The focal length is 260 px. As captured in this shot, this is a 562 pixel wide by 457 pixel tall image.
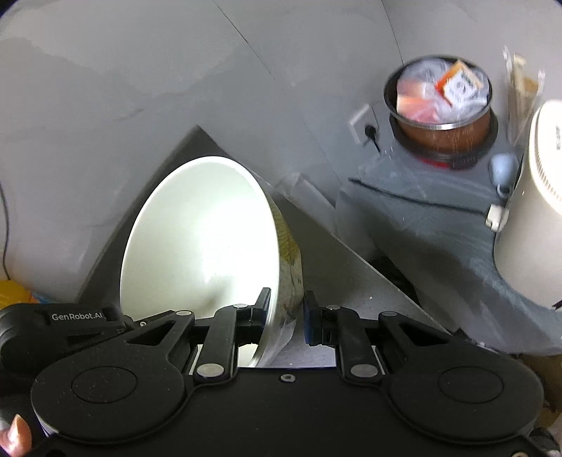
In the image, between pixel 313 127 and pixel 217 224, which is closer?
pixel 217 224

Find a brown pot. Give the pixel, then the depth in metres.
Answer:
(443, 109), 0.367 metres

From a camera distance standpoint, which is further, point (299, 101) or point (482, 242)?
point (299, 101)

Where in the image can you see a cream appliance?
(530, 211)

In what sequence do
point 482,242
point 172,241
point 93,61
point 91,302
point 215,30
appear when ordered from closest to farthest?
point 172,241 → point 93,61 → point 215,30 → point 482,242 → point 91,302

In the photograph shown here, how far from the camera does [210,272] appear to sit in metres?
0.196

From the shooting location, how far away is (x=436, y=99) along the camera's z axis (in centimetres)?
37.7

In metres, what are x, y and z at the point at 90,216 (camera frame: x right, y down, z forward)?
(-0.341, -0.029, 0.357)

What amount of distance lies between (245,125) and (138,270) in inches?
14.13

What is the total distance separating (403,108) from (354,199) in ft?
0.701

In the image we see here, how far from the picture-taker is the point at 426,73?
395 millimetres

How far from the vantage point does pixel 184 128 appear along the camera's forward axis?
0.385 m

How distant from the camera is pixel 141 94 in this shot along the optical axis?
0.311m

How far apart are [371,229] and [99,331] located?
51.4cm

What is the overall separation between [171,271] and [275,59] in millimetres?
412

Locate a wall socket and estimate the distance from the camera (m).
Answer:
[364, 123], 0.615 m

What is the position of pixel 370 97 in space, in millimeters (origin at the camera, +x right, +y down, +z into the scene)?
(212, -349, 583)

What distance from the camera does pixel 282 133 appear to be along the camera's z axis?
1.651ft

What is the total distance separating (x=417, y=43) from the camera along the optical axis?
1.546ft

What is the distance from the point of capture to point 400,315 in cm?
8.5
